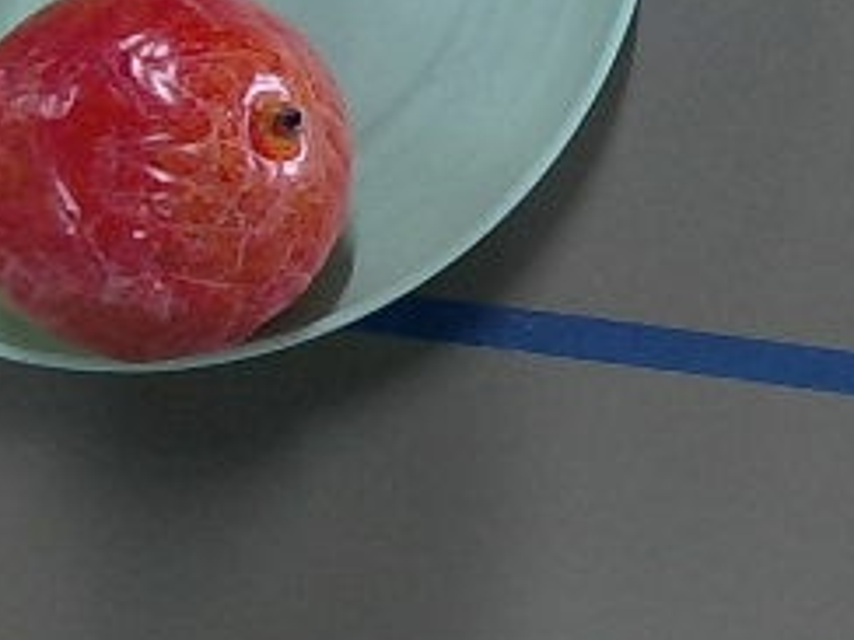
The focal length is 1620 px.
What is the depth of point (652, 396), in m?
0.382
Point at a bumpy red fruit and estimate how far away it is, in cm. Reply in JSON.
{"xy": [145, 169], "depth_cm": 30.7}
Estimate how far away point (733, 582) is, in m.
0.379
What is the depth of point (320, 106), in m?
0.331
